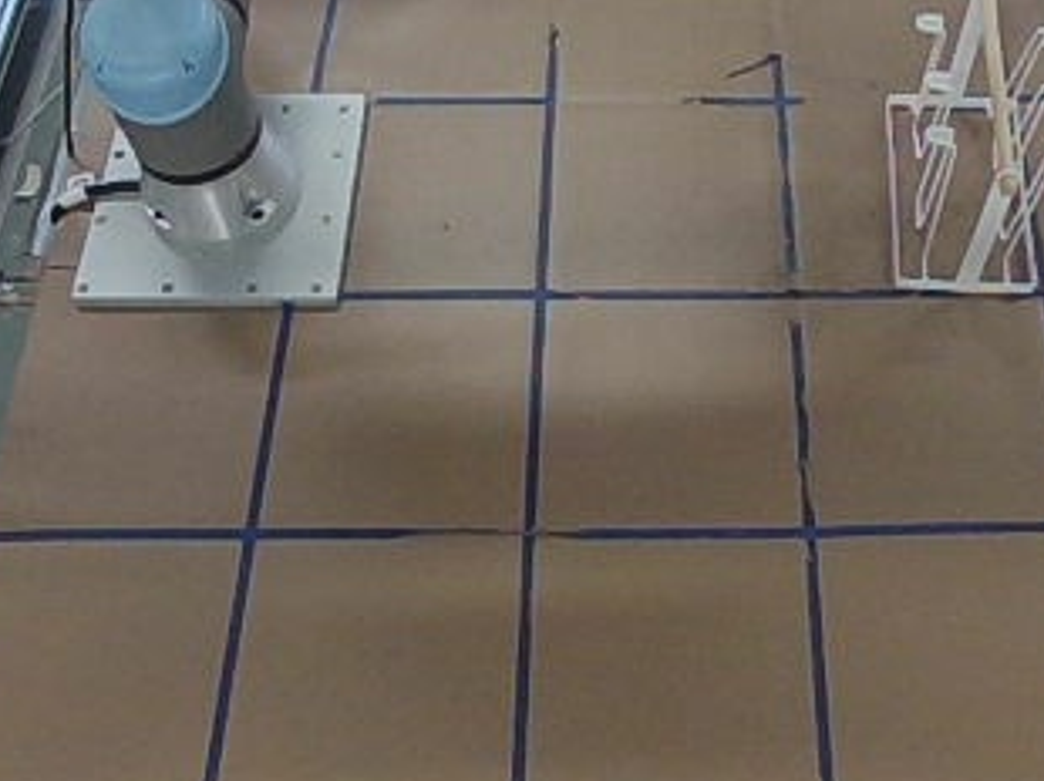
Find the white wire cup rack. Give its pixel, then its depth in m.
(964, 183), 1.234 m
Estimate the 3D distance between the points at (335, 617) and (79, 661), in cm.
20.6
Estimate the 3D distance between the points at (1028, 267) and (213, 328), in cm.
77.4
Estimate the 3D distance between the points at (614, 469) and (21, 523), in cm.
51.1
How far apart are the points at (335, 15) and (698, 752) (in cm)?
87.5
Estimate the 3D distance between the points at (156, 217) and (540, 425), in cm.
42.8
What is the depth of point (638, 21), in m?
1.356
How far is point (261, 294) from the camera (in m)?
1.179
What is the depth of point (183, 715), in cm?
98.8
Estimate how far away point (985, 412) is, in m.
1.117
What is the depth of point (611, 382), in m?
1.137
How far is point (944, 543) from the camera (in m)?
1.055
